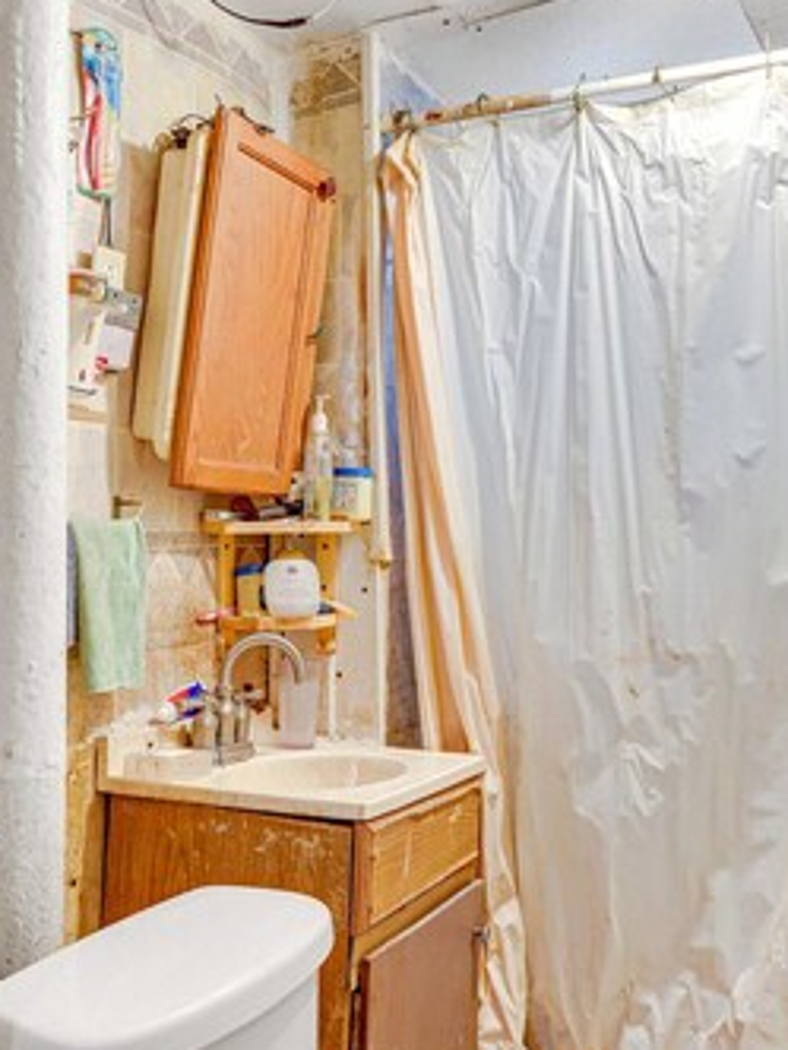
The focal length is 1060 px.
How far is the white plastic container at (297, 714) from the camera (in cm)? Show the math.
Endpoints: (298, 681), (296, 748)
Physical size ≈ 14.4 cm
Size in pixels = sqrt((298 - 296)^2 + (748 - 681)^2) = 67 px
Depth = focal length * physical size / size in pixels = 1060 * 14.4 / 67 = 227.8 cm
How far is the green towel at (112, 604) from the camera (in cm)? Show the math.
Endpoints: (106, 518), (116, 693)
Physical size ≈ 30.3 cm
Size in pixels = sqrt((116 - 106)^2 + (693 - 518)^2) = 175 px
Depth = focal length * physical size / size in pixels = 1060 * 30.3 / 175 = 183.5 cm
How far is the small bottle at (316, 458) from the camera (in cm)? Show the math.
Endpoints: (318, 396), (318, 519)
Physical size ≈ 26.4 cm
Size in pixels = 519 - 396 = 123 px
Depth = focal length * physical size / size in pixels = 1060 * 26.4 / 123 = 227.5 cm
